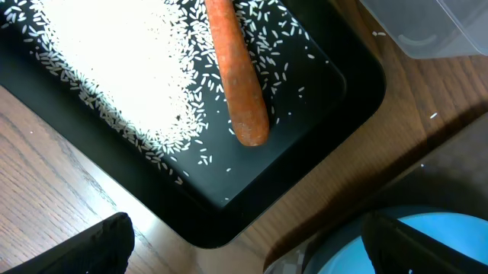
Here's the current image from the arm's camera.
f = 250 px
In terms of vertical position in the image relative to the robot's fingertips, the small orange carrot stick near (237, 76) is further up.
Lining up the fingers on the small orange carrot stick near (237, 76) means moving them 0.01 m to the left and 0.03 m up.
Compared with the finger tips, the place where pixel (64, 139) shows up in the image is higher.
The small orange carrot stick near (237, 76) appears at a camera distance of 0.18 m.
